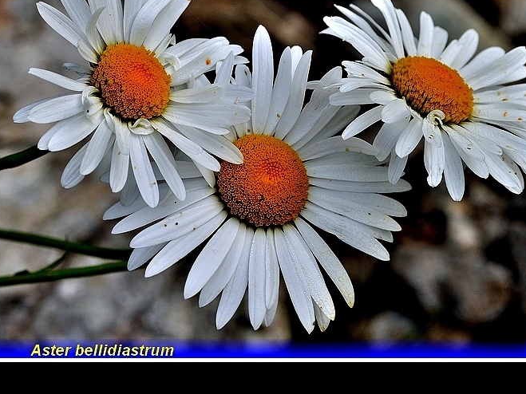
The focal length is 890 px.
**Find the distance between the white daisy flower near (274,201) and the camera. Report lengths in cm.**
14.2 centimetres

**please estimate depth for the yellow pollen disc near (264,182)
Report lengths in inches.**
5.6 inches

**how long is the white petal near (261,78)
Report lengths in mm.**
18 millimetres

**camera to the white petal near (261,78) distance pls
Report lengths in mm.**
147 millimetres

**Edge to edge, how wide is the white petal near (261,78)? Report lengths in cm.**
0.3 centimetres

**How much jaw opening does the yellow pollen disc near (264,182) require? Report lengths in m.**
0.015 metres

